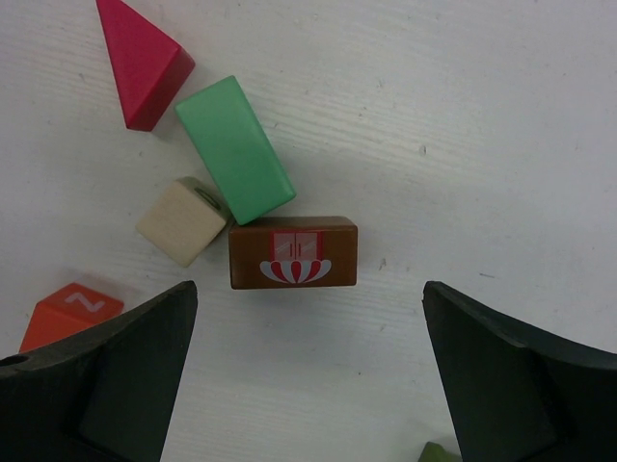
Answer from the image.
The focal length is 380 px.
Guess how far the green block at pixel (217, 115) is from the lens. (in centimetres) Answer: 15.9
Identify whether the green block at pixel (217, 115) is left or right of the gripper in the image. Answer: left
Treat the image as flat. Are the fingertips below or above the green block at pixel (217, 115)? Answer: Below.
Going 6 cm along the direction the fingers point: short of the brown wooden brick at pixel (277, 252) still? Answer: No.
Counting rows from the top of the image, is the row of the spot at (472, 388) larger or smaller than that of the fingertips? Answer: Larger.
